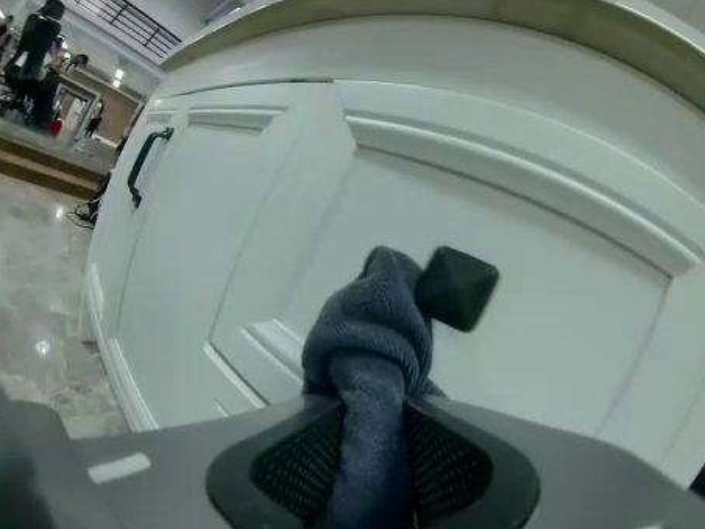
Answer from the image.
Would a 5 cm slot accommodate the black knob widthwise? Answer yes or no. -> Yes
Compute the depth of the black knob in camera coordinates. [centimeters] Number only. -> 8.8
